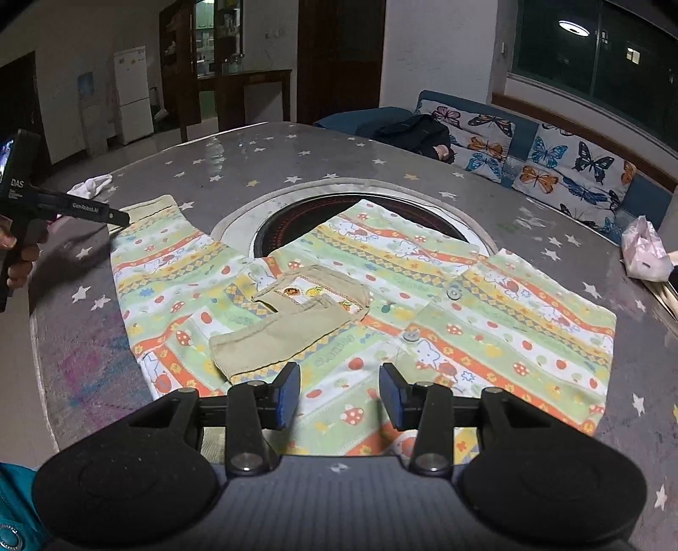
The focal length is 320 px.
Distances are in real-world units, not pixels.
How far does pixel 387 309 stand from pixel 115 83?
15.825 feet

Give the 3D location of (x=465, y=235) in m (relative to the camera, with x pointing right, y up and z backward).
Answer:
(0.158, 0.072, -0.365)

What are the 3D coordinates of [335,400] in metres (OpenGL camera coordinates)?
(-0.001, -0.062, -0.175)

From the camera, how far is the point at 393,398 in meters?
0.106

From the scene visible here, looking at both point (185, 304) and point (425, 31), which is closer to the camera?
point (185, 304)

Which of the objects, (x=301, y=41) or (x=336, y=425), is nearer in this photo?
(x=336, y=425)

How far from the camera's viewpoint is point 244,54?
244.9 cm

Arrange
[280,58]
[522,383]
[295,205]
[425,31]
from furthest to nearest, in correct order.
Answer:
[280,58] > [425,31] > [295,205] > [522,383]

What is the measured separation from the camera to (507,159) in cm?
149.0

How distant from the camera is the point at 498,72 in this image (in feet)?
5.128

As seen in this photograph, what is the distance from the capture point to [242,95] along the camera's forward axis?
9.009ft

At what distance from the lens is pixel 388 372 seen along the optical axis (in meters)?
0.124

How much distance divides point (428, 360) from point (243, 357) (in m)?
0.125

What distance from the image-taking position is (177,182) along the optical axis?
46.1cm

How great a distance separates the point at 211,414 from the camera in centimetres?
8.6

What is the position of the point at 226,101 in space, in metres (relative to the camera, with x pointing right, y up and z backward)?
(-1.039, 1.778, -2.411)

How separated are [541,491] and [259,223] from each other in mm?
366

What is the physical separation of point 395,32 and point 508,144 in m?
1.137

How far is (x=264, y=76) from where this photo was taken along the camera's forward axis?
2.226 meters

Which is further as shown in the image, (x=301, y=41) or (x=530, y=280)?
(x=301, y=41)

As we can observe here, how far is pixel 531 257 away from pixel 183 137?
328.7 centimetres

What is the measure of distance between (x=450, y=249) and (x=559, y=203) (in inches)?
58.35

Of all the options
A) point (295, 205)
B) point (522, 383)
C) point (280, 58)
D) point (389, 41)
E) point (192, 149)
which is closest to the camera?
point (522, 383)
